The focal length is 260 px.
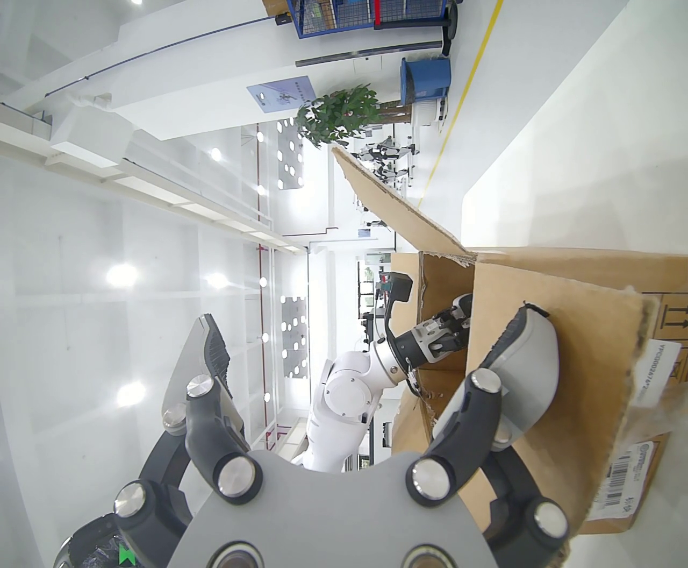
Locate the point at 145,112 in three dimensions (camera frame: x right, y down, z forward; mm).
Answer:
(-2078, -1907, 2650)

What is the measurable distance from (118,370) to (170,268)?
5.117ft

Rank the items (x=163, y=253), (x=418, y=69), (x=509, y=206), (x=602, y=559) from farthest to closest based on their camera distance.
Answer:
1. (x=163, y=253)
2. (x=418, y=69)
3. (x=509, y=206)
4. (x=602, y=559)

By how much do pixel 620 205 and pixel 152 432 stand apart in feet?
16.331

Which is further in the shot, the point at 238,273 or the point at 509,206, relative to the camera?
the point at 238,273

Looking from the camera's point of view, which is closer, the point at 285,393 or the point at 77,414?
the point at 77,414

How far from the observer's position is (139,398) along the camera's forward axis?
3.551 meters

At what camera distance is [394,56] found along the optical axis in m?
2.101

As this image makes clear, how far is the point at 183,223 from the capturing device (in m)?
4.251

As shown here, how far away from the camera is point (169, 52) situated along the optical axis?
7.681 feet

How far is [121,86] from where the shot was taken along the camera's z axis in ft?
8.188

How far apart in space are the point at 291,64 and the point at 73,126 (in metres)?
2.269

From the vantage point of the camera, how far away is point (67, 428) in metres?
2.782

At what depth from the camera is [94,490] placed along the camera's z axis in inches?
116.15

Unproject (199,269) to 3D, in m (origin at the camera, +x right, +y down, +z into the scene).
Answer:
(-2.414, -0.312, 4.507)

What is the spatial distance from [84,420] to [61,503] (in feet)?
2.875

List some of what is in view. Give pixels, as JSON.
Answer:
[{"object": "cardboard", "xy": [592, 334]}]

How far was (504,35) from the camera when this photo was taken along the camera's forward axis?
1.275 metres
